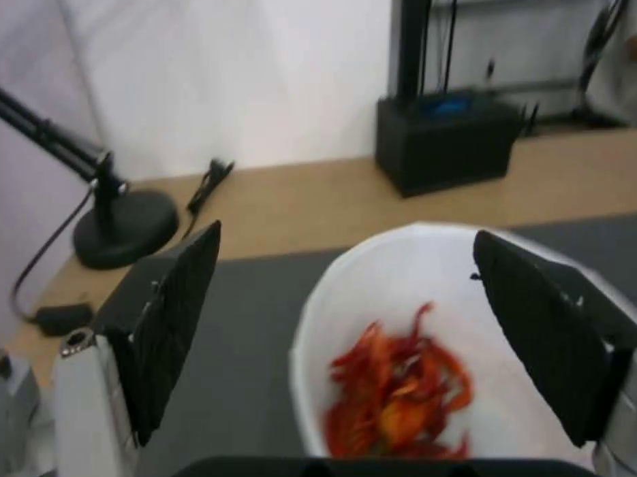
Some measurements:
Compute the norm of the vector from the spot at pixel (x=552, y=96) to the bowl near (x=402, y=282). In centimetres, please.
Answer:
Roughly 328.5 centimetres.
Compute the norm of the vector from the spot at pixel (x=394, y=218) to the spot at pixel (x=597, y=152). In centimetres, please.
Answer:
Roughly 44.4 centimetres.
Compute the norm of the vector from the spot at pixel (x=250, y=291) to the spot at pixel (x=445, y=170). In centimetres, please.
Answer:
Roughly 33.1 centimetres.
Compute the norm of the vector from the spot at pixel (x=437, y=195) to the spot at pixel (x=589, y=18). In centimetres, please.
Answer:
Roughly 315.7 centimetres.
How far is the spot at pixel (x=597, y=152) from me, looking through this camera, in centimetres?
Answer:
It's 61.8 centimetres away.
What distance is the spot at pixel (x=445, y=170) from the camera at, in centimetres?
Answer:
It's about 51.8 centimetres away.
